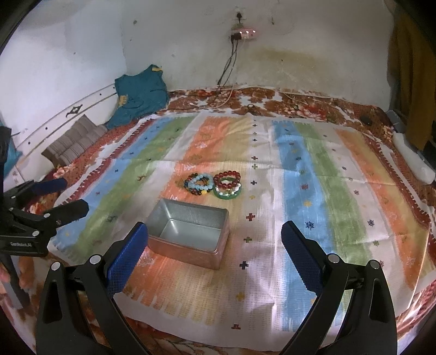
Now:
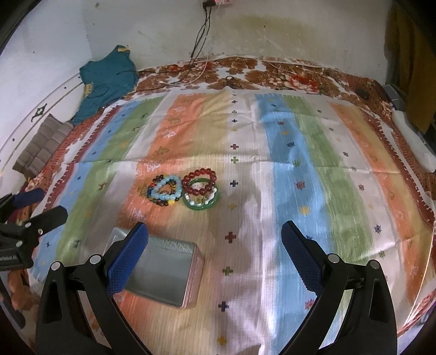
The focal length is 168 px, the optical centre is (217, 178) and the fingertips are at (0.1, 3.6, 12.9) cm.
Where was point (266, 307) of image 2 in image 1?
[278, 270]
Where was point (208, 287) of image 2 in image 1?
[231, 252]
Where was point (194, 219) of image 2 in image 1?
[222, 204]
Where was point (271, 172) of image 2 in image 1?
[282, 176]
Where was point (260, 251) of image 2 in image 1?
[273, 228]
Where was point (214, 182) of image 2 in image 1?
[238, 179]
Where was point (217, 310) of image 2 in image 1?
[238, 269]
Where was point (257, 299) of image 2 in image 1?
[270, 262]
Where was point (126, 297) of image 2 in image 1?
[156, 261]
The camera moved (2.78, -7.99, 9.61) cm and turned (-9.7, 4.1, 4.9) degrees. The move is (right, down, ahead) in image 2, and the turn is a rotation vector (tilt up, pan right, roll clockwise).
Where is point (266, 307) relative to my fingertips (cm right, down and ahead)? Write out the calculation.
Match in image 1: (278, 270)
Lens distortion: too large to triangulate
Depth ≈ 18.4 cm
Right of the camera ≈ 7.2 cm
Down from the camera ≈ 18.7 cm
Offset = (right, down, depth) − fingertips = (7.2, 18.7, 18.4) − (0.1, 3.6, 12.9) = (7.1, 15.1, 5.5) cm
Between the fingers? no
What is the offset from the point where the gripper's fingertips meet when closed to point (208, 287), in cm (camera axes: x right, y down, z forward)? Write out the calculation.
Match in image 1: (231, 252)
Lens distortion: too large to triangulate
Depth ≈ 21.3 cm
Right of the camera ≈ -1.4 cm
Down from the camera ≈ 16.2 cm
Offset = (right, down, depth) − fingertips = (-1.4, 16.2, 21.3) − (0.1, 3.6, 12.9) = (-1.5, 12.6, 8.4) cm
Between the fingers? no
